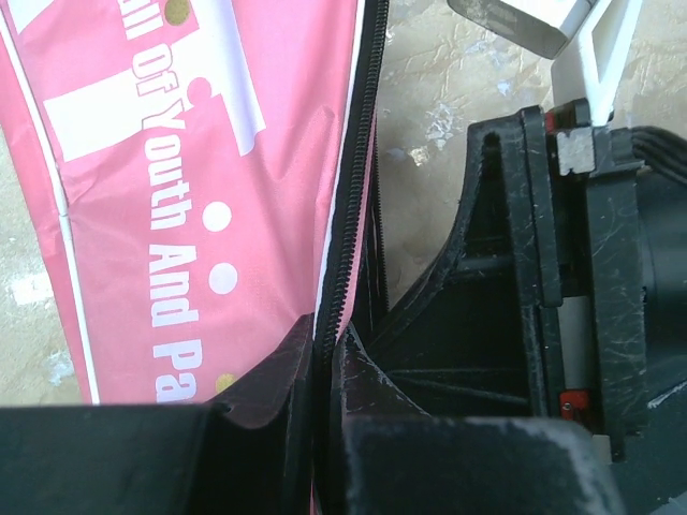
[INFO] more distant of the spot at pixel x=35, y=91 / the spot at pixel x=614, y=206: the spot at pixel x=35, y=91
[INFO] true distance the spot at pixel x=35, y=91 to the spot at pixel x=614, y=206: 0.23 m
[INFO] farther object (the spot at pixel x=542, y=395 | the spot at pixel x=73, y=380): the spot at pixel x=73, y=380
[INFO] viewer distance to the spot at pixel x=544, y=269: 0.10 m
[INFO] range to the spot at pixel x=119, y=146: 0.19 m
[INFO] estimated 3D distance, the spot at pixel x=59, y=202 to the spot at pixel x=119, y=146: 0.04 m
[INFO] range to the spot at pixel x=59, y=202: 0.18 m
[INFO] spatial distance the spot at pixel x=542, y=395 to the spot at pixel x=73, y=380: 0.19 m
